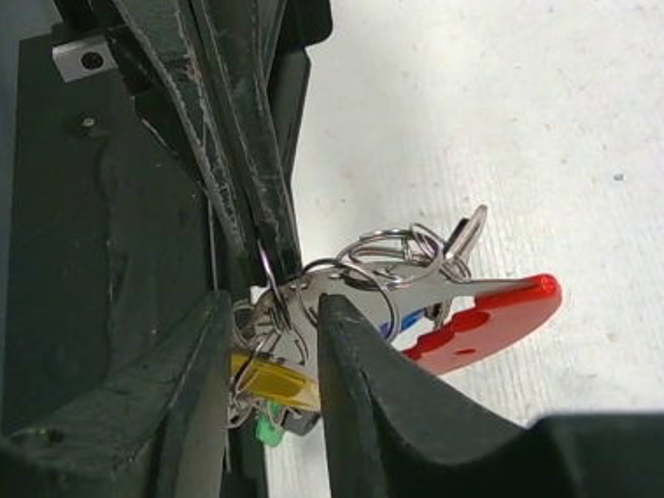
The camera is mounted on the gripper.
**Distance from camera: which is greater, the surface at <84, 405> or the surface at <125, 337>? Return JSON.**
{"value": "surface at <125, 337>"}

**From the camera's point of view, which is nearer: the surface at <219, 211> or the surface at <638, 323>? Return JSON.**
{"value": "surface at <219, 211>"}

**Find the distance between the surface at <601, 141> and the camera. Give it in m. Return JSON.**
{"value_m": 0.416}

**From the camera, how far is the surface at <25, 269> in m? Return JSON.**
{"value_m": 0.433}

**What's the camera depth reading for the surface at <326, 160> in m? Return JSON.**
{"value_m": 0.433}

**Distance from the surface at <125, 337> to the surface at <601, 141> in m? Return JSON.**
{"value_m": 0.307}

